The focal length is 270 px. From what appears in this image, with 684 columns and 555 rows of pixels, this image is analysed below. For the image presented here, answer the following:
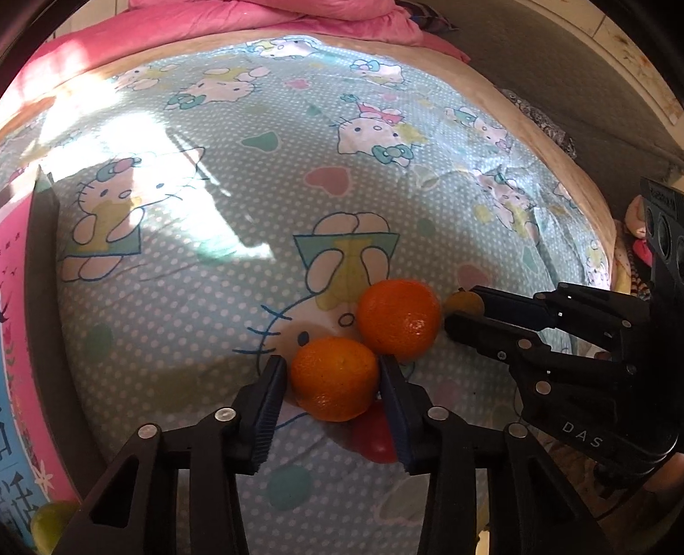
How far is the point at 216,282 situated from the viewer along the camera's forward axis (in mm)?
123

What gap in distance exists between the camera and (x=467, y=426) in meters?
0.07

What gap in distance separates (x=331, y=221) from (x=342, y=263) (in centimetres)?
2.9

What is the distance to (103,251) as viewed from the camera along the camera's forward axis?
108 millimetres

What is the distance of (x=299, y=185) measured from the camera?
168mm

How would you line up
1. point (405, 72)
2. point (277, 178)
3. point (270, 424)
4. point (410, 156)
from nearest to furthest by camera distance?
point (270, 424) < point (277, 178) < point (410, 156) < point (405, 72)

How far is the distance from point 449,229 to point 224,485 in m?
0.19

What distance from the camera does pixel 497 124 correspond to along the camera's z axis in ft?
1.18

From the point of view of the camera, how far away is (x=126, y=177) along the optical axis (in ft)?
0.44

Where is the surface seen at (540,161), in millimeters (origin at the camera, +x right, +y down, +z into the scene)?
(324, -196, 325)

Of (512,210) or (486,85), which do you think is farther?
(486,85)

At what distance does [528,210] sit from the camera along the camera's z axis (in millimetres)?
249

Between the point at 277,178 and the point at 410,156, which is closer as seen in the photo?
the point at 277,178

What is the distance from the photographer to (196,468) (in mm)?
47

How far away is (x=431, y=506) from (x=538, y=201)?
36.5 centimetres

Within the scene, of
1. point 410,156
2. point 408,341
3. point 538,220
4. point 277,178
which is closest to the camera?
point 408,341

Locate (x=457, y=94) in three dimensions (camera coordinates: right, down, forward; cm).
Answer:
(20.7, -33.1, 37.3)

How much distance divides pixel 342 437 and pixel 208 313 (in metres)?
0.09

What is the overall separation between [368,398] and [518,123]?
727mm

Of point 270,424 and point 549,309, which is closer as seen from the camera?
point 270,424

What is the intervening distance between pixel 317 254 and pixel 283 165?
0.08 m

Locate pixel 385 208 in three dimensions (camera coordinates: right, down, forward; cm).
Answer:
(2.9, -4.6, 17.7)

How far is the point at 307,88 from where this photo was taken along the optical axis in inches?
9.61
